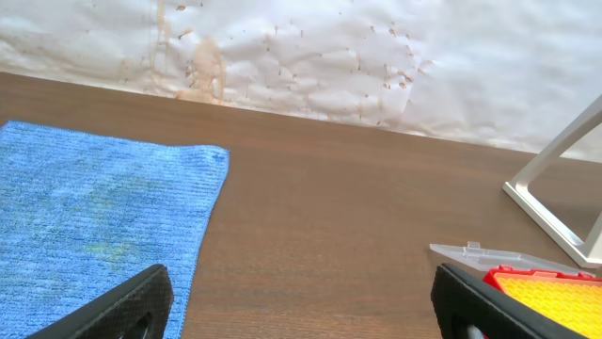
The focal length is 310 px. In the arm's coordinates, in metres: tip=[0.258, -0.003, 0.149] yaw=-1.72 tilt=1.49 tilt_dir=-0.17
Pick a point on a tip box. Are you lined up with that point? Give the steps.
Tip box: at (545, 292)
Spot straight below the gripper: below the picture
Error right in the picture ≈ 0.222 m
Error up in the picture ≈ 0.109 m
Picture right, in the arm's axes = (cos(yaw), sin(yaw)) = (cos(-1.72), sin(-1.72)) = (-0.149, -0.989)
Picture up, in the arm's axes = (-sin(yaw), cos(yaw)) = (0.989, -0.149)
Move = error right · picture right + error up · picture up = 0.222 · (-0.149, -0.989) + 0.109 · (0.989, -0.149) = (0.075, -0.236) m
Goal = tip + move = (0.258, -0.003) + (0.075, -0.236) = (0.333, -0.239) m
Length of the move = √(0.075² + (-0.236)²) = 0.248 m
Lined up (within 0.02 m)? 0.248 ≥ 0.02, so no
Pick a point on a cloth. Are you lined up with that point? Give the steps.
Cloth: at (94, 217)
Spot straight below the gripper: below the picture
Error right in the picture ≈ -0.185 m
Error up in the picture ≈ 0.157 m
Picture right, in the arm's axes = (cos(yaw), sin(yaw)) = (cos(-1.72), sin(-1.72)) = (-0.149, -0.989)
Picture up, in the arm's axes = (-sin(yaw), cos(yaw)) = (0.989, -0.149)
Move = error right · picture right + error up · picture up = -0.185 · (-0.149, -0.989) + 0.157 · (0.989, -0.149) = (0.183, 0.160) m
Goal = tip + move = (0.258, -0.003) + (0.183, 0.160) = (0.441, 0.157) m
Length of the move = √(0.183² + 0.160²) = 0.243 m
Lined up (within 0.02 m)? 0.243 ≥ 0.02, so no
